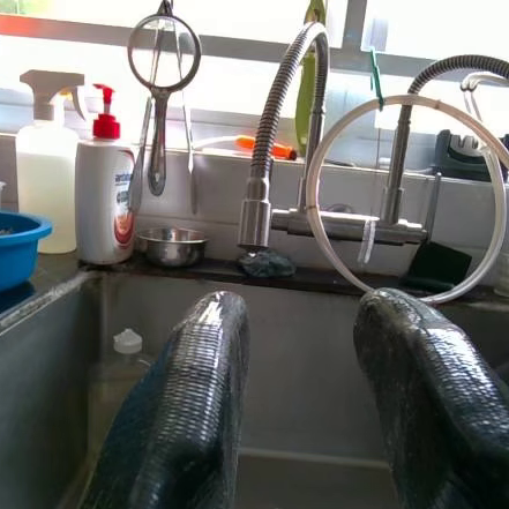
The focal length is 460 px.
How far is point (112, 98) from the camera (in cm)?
50.6
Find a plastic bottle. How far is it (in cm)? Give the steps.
Position in the image: (105, 161)
Endpoints: (103, 263), (106, 86)
Size in the image = sqrt((106 - 103)^2 + (263 - 86)^2) = 177 px
Actual size ≈ 19.4 cm
Distance from the camera = focal length * actual size / size in the image = 460 * 19.4 / 177 = 50.4 cm
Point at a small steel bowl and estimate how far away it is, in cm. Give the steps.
Position in the image: (170, 247)
Endpoints: (136, 247), (204, 247)
Size in the image = 204 - 136 = 68 px
Actual size ≈ 8.4 cm
Distance from the camera = focal length * actual size / size in the image = 460 * 8.4 / 68 = 56.8 cm
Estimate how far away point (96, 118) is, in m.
0.505
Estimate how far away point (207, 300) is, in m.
0.088
